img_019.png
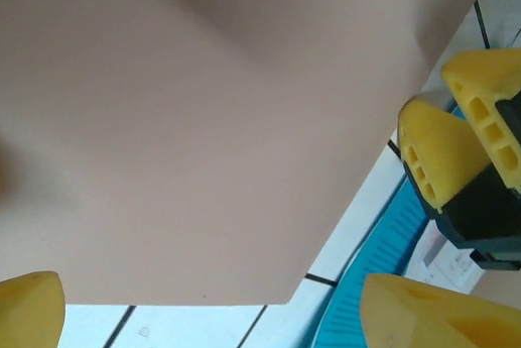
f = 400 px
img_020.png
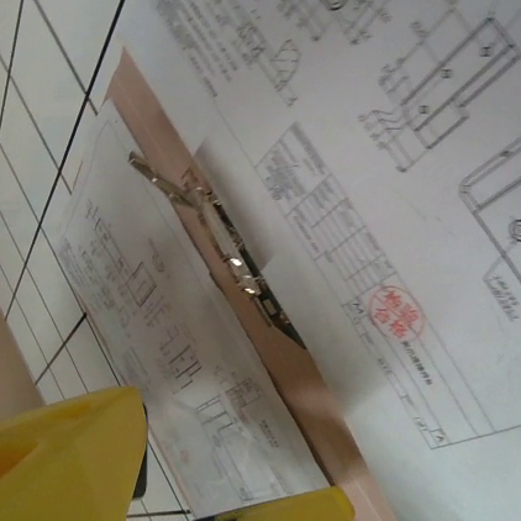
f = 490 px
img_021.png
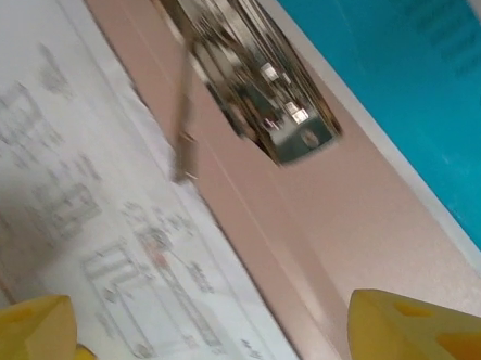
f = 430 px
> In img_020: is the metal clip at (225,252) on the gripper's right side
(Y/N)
N
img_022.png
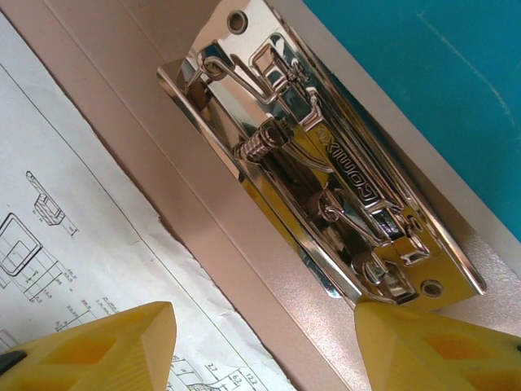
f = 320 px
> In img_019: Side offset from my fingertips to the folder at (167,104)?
The lateral move that lines the hand up with the folder at (167,104) is 1.5 centimeters left.
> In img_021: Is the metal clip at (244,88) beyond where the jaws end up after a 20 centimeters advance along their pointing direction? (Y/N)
N
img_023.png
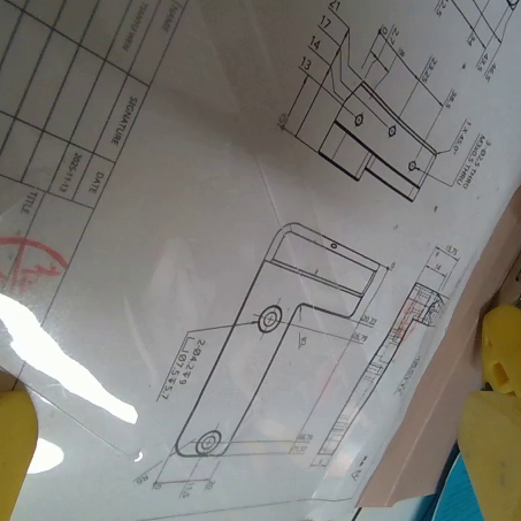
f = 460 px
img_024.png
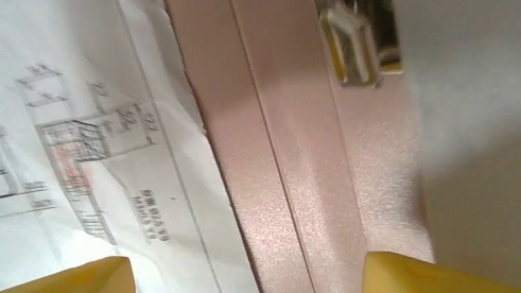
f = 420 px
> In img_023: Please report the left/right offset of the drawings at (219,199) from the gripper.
The left/right displacement of the drawings at (219,199) relative to the tool tip is 0.6 centimeters left.
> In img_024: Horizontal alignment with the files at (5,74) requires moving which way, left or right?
The lateral correction needed for the files at (5,74) is to the left.
